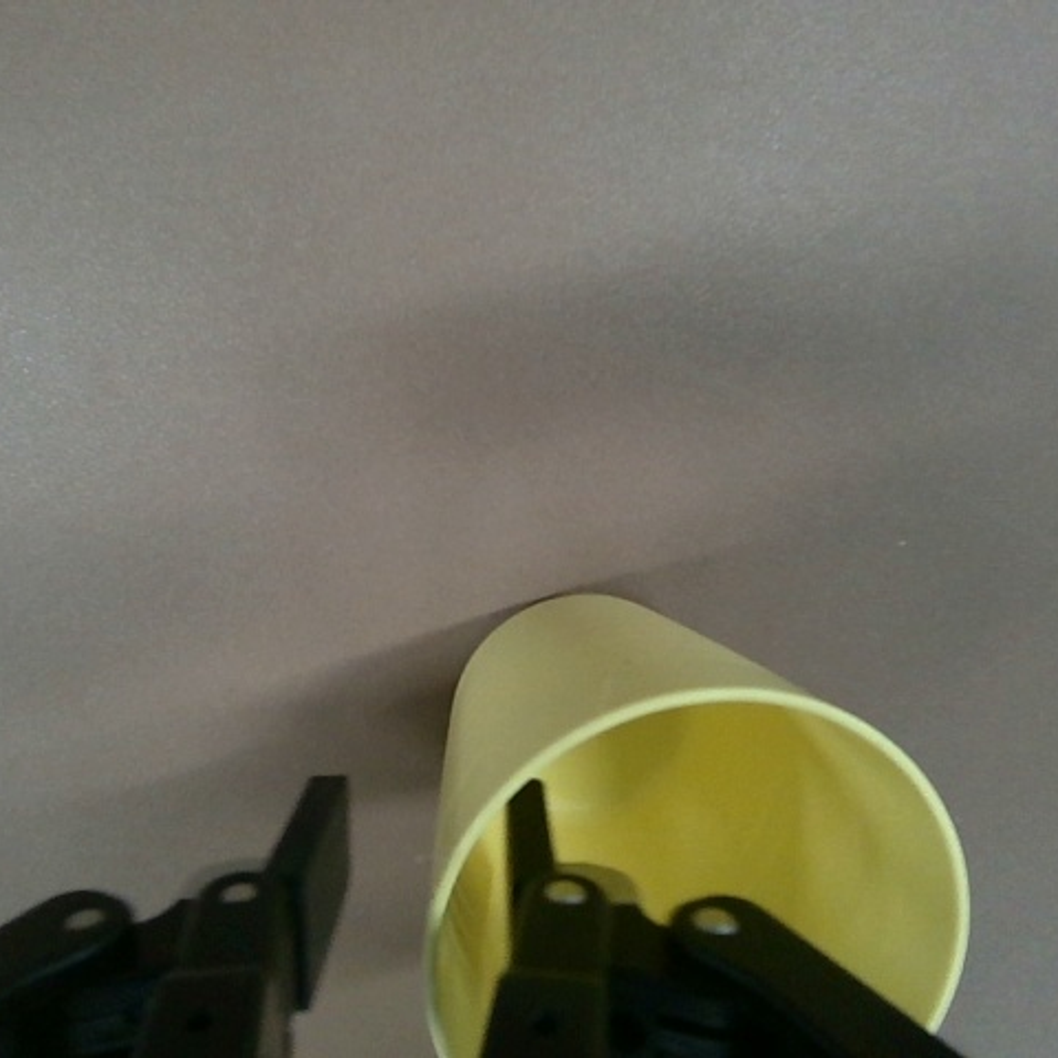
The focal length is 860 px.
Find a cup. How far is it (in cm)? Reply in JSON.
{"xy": [702, 776], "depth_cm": 18.1}
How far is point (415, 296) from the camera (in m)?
0.174
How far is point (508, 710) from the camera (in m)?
0.132
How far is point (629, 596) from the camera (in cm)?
19.3
